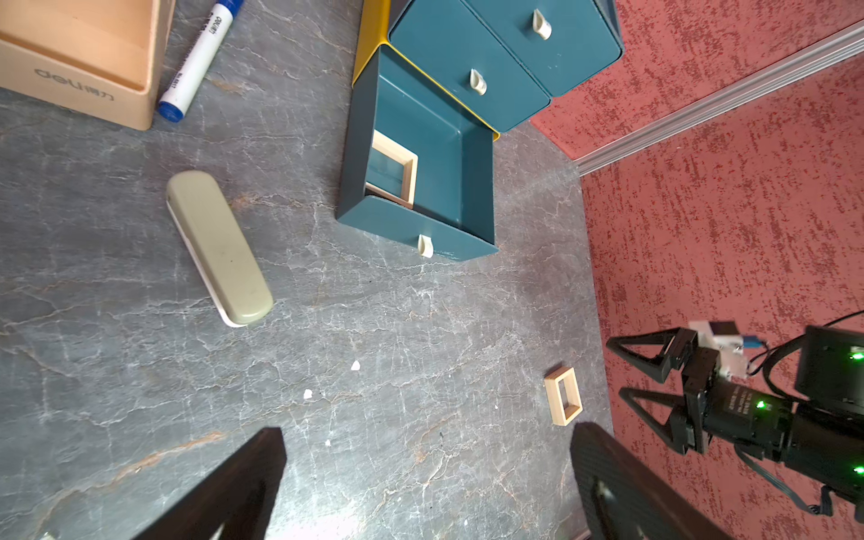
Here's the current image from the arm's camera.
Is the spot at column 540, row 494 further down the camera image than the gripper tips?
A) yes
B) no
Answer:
A)
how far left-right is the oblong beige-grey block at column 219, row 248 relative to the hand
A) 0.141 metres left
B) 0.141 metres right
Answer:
A)
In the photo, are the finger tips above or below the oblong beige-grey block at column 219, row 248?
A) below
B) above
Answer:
A)
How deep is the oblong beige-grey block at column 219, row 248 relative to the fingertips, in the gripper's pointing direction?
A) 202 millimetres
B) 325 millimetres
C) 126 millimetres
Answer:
C)
